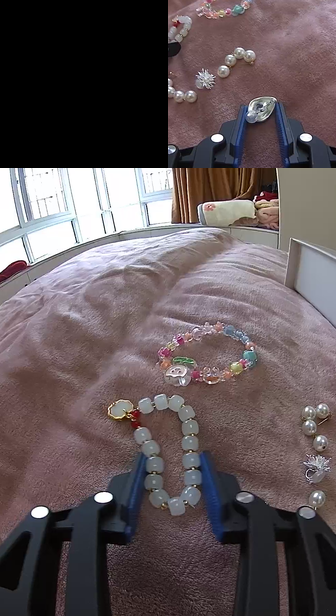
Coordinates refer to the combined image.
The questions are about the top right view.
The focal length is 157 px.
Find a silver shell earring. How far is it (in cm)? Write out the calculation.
Position in the image: (262, 106)
Endpoints: (248, 106), (271, 113)
Size in pixels = √((271 - 248)² + (113 - 106)²) = 24 px
Actual size ≈ 1.9 cm
Distance = focal length × actual size / size in pixels = 157 × 1.9 / 24 = 12.4 cm
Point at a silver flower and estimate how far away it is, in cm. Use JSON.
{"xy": [206, 77], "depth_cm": 14.4}
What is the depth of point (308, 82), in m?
0.128
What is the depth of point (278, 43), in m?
0.158
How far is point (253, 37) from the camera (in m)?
0.167
